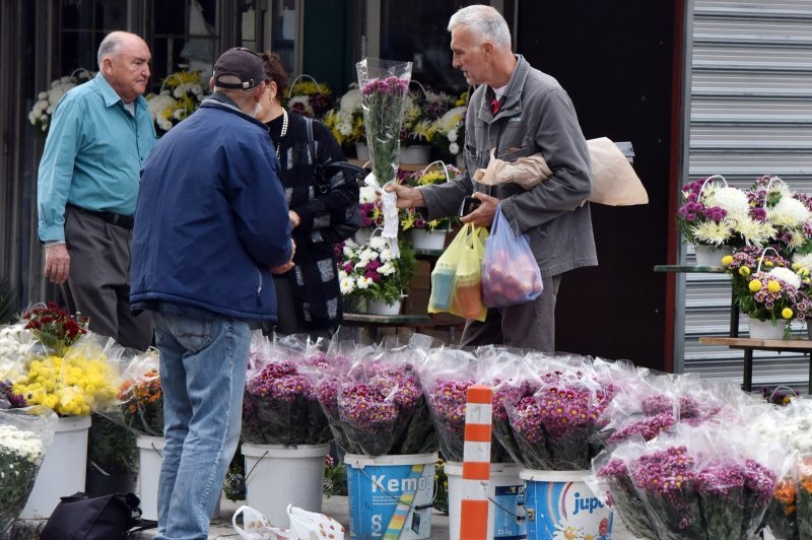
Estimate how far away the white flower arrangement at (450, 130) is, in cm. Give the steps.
Endpoints: (458, 106), (452, 155)
Physical span ≈ 29.1 cm
Span in the image = √((458 - 452)² + (155 - 106)²) = 49 px
Focal length ≈ 2870 px
Distance = focal length · physical span / span in the image = 2870 · 29.1 / 49 = 1704.4 cm
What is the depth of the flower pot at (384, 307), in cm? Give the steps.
Endpoints: (366, 307), (401, 307)
Physical span ≈ 18.8 cm
Span in the image = 401 - 366 = 35 px
Distance = focal length · physical span / span in the image = 2870 · 18.8 / 35 = 1541.6 cm
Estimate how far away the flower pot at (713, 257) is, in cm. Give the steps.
Endpoints: (694, 249), (732, 251)
Physical span ≈ 19.5 cm
Span in the image = √((732 - 694)² + (251 - 249)²) = 38 px
Distance = focal length · physical span / span in the image = 2870 · 19.5 / 38 = 1472.8 cm
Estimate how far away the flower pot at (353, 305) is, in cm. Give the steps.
Endpoints: (342, 304), (366, 304)
Physical span ≈ 13.2 cm
Span in the image = 366 - 342 = 24 px
Distance = focal length · physical span / span in the image = 2870 · 13.2 / 24 = 1578.5 cm
